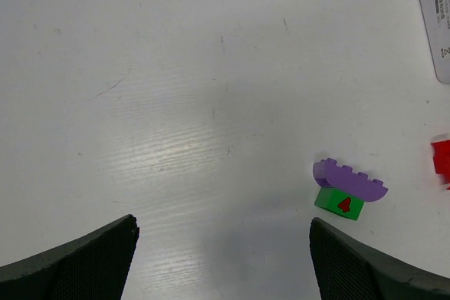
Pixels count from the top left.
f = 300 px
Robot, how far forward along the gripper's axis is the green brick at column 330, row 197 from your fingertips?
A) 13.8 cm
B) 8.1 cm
B) 8.1 cm

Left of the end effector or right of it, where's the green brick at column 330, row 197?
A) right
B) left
A) right

